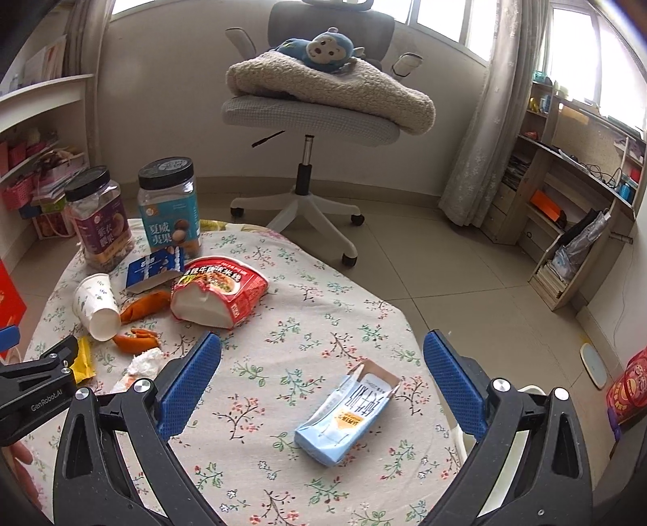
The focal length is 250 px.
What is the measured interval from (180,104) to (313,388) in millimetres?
1247

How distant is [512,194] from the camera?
1.128m

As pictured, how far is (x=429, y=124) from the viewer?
1.750 ft

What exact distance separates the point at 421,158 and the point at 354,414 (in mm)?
1433

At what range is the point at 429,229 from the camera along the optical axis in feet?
4.071

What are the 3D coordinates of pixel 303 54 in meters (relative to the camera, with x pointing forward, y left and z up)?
(0.495, 0.056, 0.568)

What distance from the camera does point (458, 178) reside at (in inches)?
46.61

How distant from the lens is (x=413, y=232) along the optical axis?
1.175m

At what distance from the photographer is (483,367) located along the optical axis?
1.985 feet

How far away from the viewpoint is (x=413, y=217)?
1.312 meters

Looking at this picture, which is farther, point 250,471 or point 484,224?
point 484,224

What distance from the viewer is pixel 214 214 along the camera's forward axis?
100.7cm

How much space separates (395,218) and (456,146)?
2.163ft

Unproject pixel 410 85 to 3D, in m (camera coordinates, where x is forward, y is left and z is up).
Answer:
(1.002, -0.454, 0.940)

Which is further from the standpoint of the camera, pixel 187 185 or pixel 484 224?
pixel 484 224

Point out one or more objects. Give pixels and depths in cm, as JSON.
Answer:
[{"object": "blue carton", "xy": [344, 417], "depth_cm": 21.0}]

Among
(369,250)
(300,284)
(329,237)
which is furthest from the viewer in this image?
(369,250)

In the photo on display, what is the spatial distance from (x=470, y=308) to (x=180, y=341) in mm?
911
